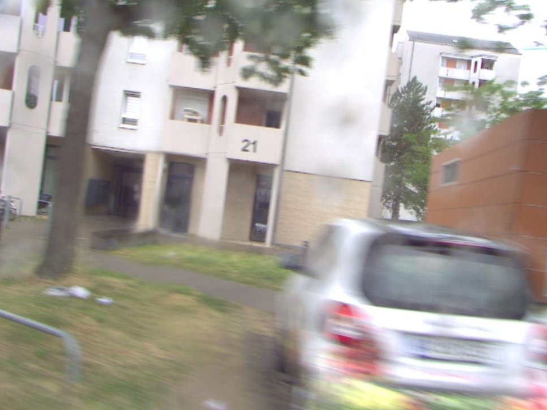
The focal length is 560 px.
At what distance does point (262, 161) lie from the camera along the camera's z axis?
21.4 meters

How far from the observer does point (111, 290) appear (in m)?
7.01

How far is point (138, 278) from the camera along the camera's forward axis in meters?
9.37

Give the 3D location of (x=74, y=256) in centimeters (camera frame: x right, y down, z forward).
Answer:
(-252, 63, 713)

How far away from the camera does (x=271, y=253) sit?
63.4ft

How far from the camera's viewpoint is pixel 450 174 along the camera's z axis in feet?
51.3

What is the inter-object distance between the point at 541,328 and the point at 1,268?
25.4 ft

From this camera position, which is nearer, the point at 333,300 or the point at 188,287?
the point at 333,300

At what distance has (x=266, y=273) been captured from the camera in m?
12.4

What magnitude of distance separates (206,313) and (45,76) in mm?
17643

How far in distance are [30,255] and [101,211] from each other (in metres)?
15.3

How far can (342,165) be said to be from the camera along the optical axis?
914 inches

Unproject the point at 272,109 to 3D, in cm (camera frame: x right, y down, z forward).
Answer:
(-3, -381, 2350)

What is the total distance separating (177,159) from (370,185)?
8107 millimetres

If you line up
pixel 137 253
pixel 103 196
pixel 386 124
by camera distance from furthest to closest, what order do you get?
pixel 386 124 → pixel 103 196 → pixel 137 253

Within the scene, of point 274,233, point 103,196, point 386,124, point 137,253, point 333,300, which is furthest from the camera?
point 386,124

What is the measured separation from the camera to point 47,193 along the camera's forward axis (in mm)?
23772

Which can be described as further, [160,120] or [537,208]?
[160,120]

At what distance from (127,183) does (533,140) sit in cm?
2289

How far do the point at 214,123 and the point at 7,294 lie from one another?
1668cm

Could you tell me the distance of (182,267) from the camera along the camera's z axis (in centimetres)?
1163

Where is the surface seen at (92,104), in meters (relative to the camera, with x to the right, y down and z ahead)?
(-2.26, -1.21, 7.14)

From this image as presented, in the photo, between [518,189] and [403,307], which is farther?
[518,189]
